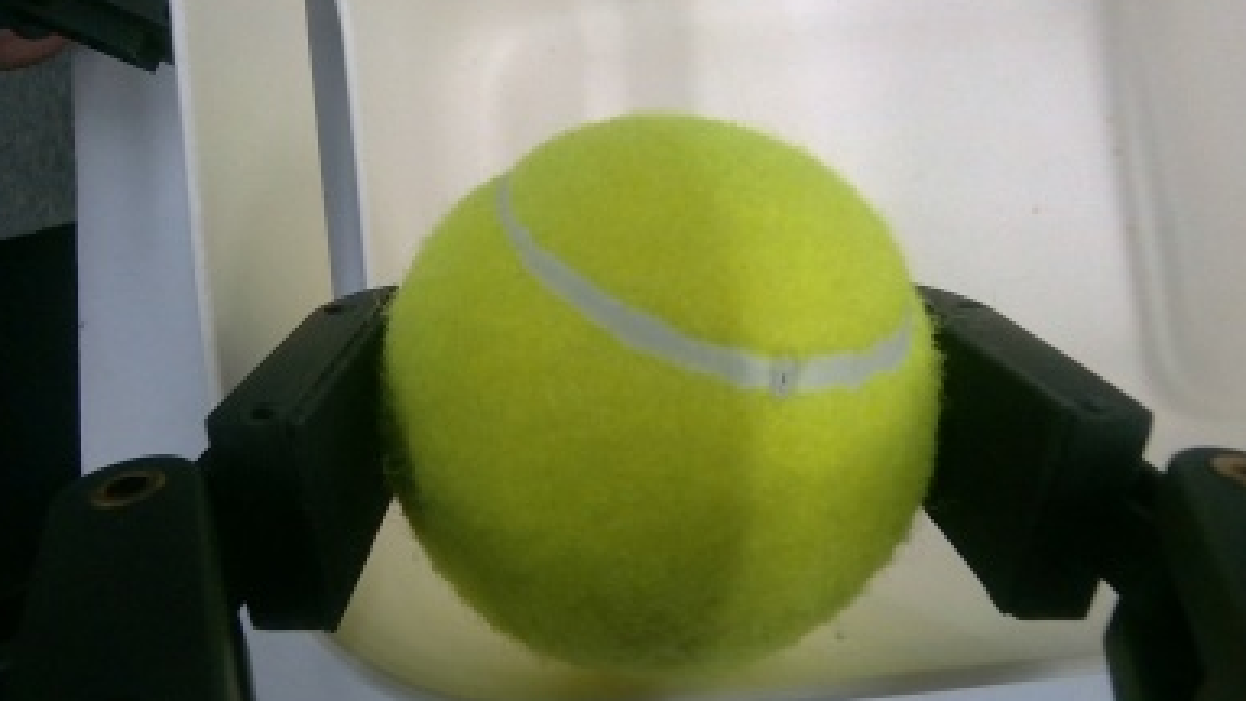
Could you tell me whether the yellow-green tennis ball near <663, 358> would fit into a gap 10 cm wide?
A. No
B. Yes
B
